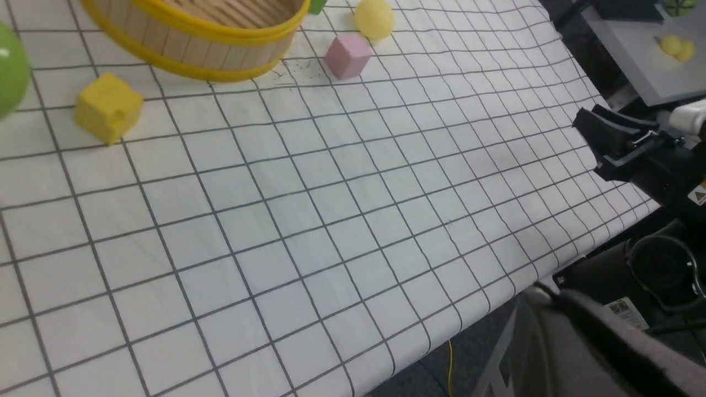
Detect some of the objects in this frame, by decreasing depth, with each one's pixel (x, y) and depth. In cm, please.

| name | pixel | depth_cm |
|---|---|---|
| yellow fruit | [687, 50] | 130.4 |
| yellow fruit | [671, 45] | 126.4 |
| pink cube | [348, 54] | 56.4 |
| yellow wooden basket | [214, 40] | 45.3 |
| yellow cube | [107, 108] | 39.2 |
| green round object | [15, 70] | 34.7 |

